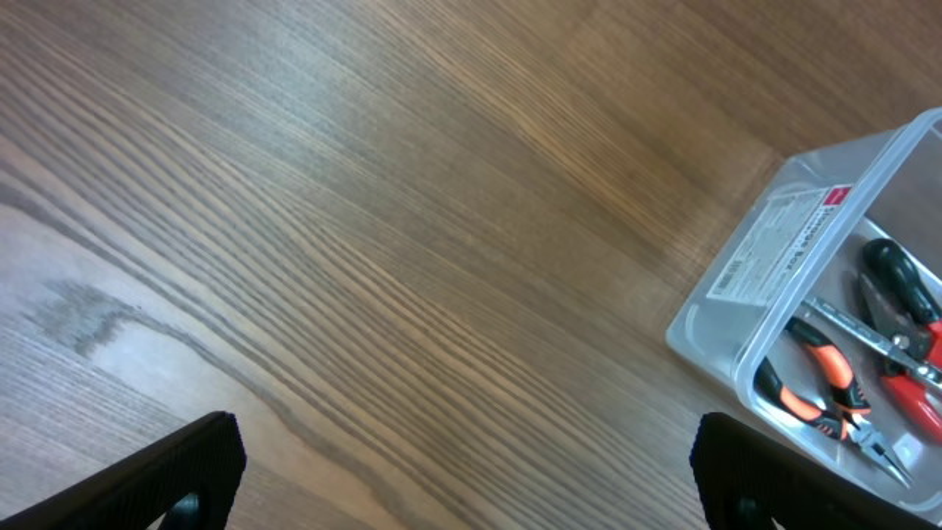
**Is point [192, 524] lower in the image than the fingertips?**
Yes.

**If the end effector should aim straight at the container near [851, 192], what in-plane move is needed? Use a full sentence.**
The move is 18.9 centimeters to the right and 0.3 centimeters up.

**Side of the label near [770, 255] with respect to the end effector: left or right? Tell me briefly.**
Right!

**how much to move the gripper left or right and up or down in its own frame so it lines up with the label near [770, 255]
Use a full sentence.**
Move the gripper 16.9 centimeters to the right and 3.9 centimeters down.

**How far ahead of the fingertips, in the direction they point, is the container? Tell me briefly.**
Approx. 15.5 centimeters.

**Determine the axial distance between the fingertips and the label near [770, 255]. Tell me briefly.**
Roughly 17.2 centimeters ahead of the tips.

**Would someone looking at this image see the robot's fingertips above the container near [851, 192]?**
No.

